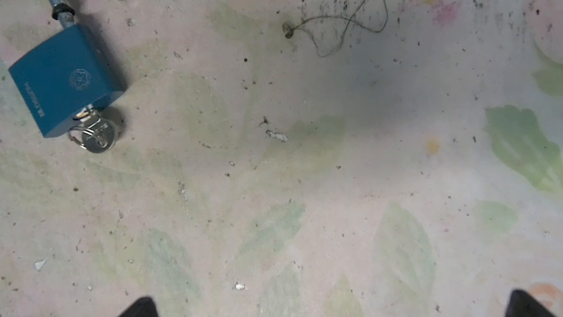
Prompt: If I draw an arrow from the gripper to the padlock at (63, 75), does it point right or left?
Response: Left

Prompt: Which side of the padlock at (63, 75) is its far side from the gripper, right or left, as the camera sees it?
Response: Left

